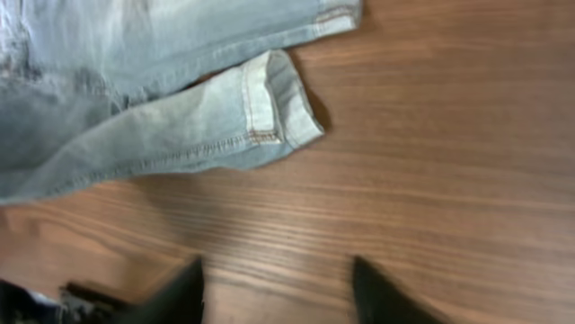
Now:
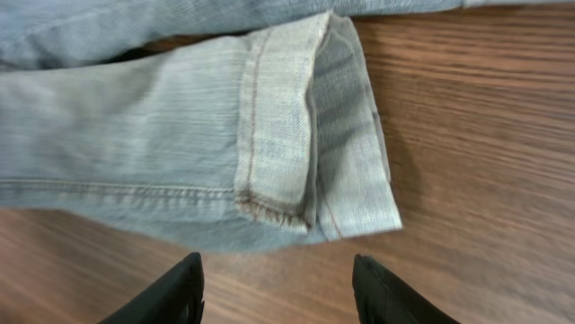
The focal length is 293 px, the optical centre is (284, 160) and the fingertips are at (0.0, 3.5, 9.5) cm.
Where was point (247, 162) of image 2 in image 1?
[250, 118]
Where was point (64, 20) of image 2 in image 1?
[159, 76]
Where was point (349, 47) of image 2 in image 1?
[284, 61]
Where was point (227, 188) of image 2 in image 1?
[244, 132]
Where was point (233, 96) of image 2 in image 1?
[239, 92]
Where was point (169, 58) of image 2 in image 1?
[208, 83]
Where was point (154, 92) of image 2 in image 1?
[203, 101]
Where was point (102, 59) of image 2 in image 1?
[177, 90]
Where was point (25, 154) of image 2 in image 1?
[148, 144]
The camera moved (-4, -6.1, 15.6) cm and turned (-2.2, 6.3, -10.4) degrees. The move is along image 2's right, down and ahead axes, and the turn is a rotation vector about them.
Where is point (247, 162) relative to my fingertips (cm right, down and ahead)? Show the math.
In image 1: (250, 118)
Lens distortion: small
Corrected for the turn = (250, 118) rotated by (2.2, -6.3, 10.4) degrees = (226, 97)
Shift in y = 97 − 162 = -65 px
Pixels from centre = 97 − 160 = -63 px
Depth = (focal length × move down − pixels from centre × move ahead) ÷ shift = (293 × (-6.1) − (-63) × 15.6) ÷ (-65) = (-1787.3 − (-982.8)) ÷ (-65) = -804.5 ÷ (-65) = 12.4 cm
Right of the camera = (x − centre x) × depth ÷ focal length = (247 − 284) × 12.4 ÷ 293 = -1.6 cm
Down from the camera = (y − centre y) × depth ÷ focal length = (162 − 160) × 12.4 ÷ 293 = 0.1 cm
Offset = (right, down, depth) − fingertips = (-1.6, 0.1, 12.4) − (0.0, 3.5, 9.5) = (-1.6, -3.4, 2.9) cm
If I closed now, would that point be between the fingertips? no
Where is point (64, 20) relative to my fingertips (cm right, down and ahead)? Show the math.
In image 1: (159, 76)
Lens distortion: small
Corrected for the turn = (159, 76) rotated by (2.2, -6.3, 10.4) degrees = (137, 33)
Shift in x = 137 − 64 = 73 px
Pixels from centre = 137 − 284 = -147 px
Depth = (focal length × move right − pixels from centre × move ahead) ÷ shift = (293 × (-4) − (-147) × 15.6) ÷ 73 = (-1172 − (-2293.2)) ÷ 73 = 1121.2 ÷ 73 = 15.4 cm
Right of the camera ≈ -11.8 cm
Down from the camera ≈ -7.4 cm
Offset = (right, down, depth) − fingertips = (-11.8, -7.4, 15.4) − (0.0, 3.5, 9.5) = (-11.8, -10.9, 5.9) cm
If I closed now, would that point be between the fingertips? no
